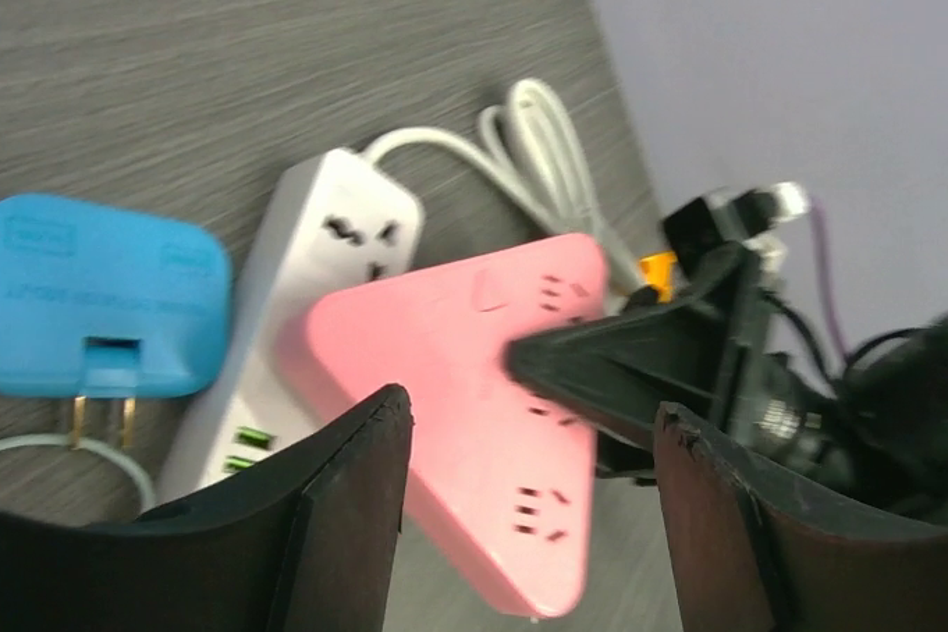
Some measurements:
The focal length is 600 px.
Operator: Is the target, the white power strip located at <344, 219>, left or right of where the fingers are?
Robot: Left
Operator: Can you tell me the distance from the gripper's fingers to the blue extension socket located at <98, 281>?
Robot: 13.5 centimeters
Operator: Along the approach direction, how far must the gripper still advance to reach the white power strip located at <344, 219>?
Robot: 9.7 centimeters
